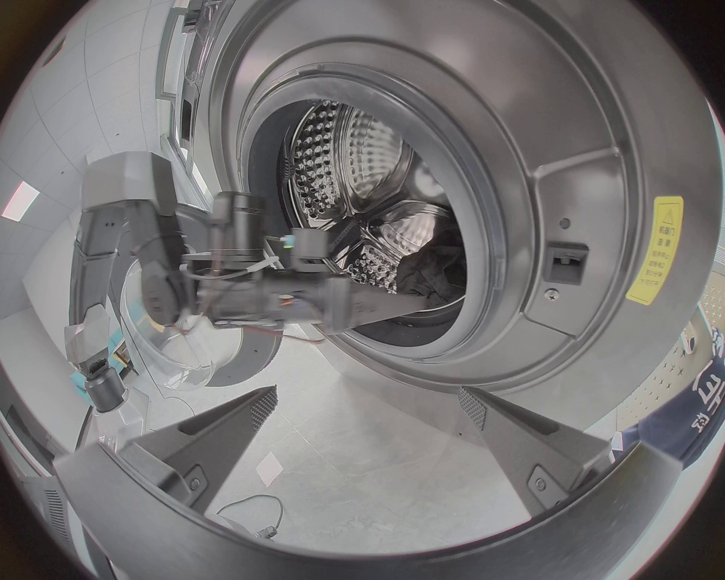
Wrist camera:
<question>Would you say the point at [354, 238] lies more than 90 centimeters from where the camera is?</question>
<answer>No.</answer>
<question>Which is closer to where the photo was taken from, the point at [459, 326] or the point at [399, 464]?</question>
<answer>The point at [459, 326].</answer>
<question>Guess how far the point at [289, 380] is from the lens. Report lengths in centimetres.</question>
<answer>68.8 centimeters.</answer>
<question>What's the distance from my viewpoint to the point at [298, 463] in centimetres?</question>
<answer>41.9 centimeters.</answer>
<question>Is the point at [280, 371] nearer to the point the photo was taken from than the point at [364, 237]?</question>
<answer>No.</answer>
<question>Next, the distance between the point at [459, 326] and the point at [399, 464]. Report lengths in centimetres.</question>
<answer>42.9 centimeters.</answer>
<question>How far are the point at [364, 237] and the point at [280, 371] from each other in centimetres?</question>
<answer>62.9 centimeters.</answer>
